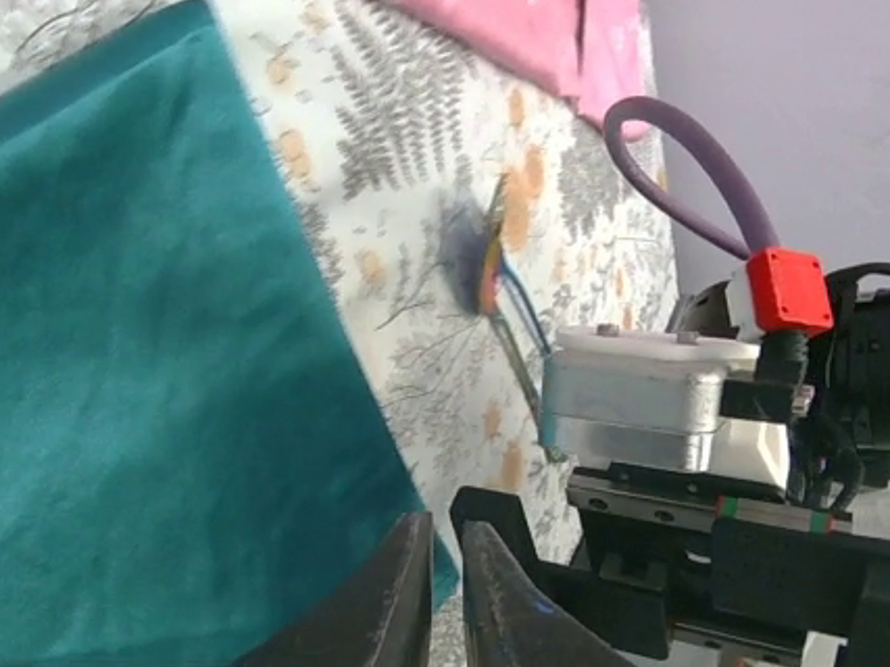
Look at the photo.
Question: How far the fingers are from the cloth at <96, 434> (inches)? Roughly is fine. Digits only.
Answer: 4

